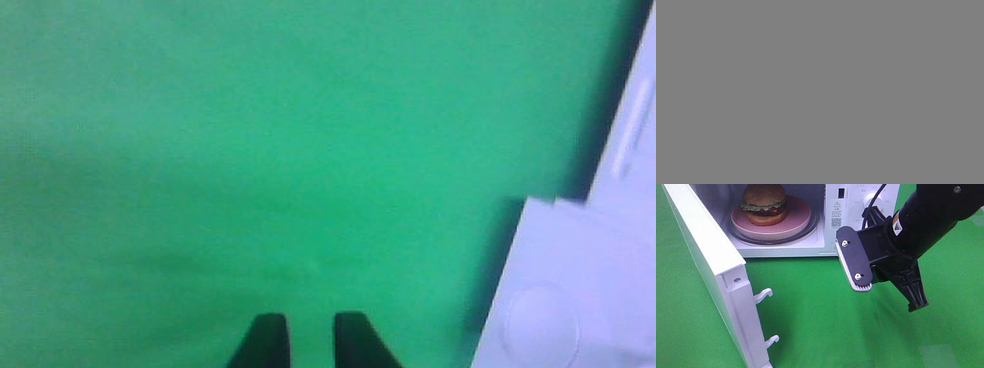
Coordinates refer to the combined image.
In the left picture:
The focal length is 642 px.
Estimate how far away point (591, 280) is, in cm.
23.5
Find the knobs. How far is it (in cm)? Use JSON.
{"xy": [542, 332], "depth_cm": 25.2}
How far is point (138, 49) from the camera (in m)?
0.196
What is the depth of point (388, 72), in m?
0.244
